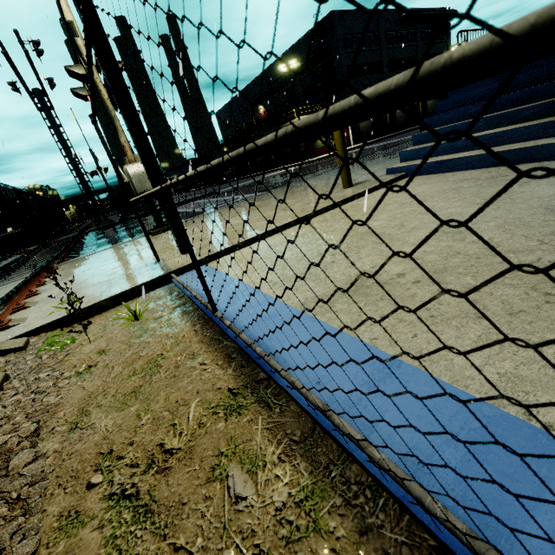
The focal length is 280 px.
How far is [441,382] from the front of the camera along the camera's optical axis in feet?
3.81

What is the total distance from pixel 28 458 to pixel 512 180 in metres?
2.18

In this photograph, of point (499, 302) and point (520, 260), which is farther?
point (520, 260)

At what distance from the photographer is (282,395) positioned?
139 centimetres

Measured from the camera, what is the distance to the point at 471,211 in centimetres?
291

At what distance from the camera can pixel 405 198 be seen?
13.7 feet

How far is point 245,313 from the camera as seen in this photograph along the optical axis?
2193 mm

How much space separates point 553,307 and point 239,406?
164cm

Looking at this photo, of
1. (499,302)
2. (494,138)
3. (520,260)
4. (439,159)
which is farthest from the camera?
(439,159)

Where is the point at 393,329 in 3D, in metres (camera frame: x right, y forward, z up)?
(0.64, 1.54, -0.29)

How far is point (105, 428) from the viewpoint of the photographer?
59.6 inches

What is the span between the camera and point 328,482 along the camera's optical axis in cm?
98

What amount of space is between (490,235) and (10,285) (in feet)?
28.4

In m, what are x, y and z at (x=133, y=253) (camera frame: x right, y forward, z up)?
(-2.92, 5.64, 0.48)

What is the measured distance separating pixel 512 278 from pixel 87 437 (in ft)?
8.51

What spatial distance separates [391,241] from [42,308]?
173 inches

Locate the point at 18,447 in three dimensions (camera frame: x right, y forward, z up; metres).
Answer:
(-1.44, 1.54, -0.94)

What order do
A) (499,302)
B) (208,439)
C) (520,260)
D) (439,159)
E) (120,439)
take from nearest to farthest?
(208,439) < (120,439) < (499,302) < (520,260) < (439,159)

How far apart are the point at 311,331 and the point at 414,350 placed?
1.94ft

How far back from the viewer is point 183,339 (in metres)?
2.18

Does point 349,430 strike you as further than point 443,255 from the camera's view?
No

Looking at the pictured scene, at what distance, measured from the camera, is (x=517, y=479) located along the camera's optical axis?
0.81m

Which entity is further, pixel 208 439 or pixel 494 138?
pixel 494 138
